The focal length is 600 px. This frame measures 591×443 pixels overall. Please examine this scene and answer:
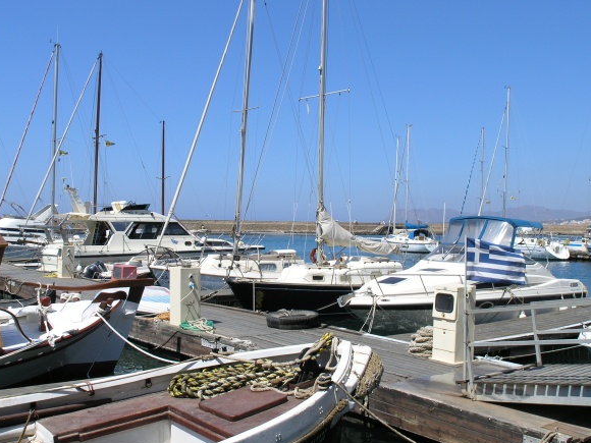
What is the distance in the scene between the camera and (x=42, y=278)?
2451 centimetres

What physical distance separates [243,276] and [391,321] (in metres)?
5.91

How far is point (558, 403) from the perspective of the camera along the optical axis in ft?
23.1

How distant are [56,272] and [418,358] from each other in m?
19.1

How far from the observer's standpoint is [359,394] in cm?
694

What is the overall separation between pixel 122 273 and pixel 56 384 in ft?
33.2

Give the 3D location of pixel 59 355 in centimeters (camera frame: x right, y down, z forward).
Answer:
(-376, 214, 959)

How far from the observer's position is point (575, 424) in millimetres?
7084

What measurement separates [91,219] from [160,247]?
5.05m

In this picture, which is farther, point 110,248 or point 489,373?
point 110,248

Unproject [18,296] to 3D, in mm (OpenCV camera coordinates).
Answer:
(-10617, 2898, 23082)

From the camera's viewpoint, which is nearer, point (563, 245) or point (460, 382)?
point (460, 382)

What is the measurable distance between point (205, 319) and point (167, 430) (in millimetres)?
8978

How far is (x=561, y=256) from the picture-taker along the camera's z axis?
5435 centimetres

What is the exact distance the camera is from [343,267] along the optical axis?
62.5 ft

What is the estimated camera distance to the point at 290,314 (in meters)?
13.7

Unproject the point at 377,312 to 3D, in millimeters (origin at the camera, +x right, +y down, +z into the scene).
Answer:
(2155, 2385, 15754)

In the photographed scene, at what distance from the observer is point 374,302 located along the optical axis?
14994 millimetres

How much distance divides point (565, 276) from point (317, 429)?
39.3 meters

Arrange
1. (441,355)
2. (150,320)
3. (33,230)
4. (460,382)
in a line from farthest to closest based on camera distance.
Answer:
(33,230), (150,320), (441,355), (460,382)

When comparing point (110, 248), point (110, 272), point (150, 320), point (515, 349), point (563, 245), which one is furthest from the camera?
point (563, 245)

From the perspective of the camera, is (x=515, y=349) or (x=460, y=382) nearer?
(x=460, y=382)

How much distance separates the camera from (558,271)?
45.7 metres
